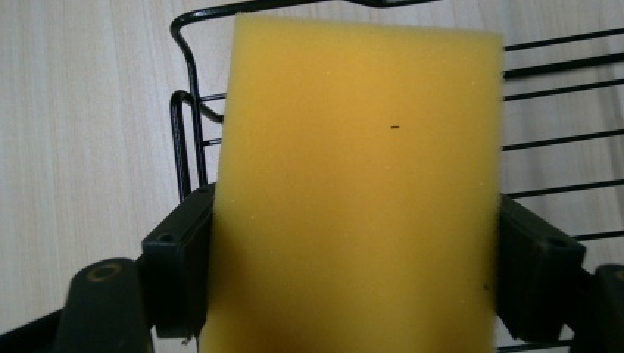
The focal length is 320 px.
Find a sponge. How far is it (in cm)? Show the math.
Location: (353, 191)
Edges: (218, 183), (499, 194)
Span in pixels = sqrt((499 - 218)^2 + (194 - 183)^2) = 281 px
True span: about 6.8 cm
Depth = focal length * true span / span in pixels = 320 * 6.8 / 281 = 7.7 cm
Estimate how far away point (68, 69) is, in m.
0.164
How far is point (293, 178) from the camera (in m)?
0.075
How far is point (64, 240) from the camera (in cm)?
16.1
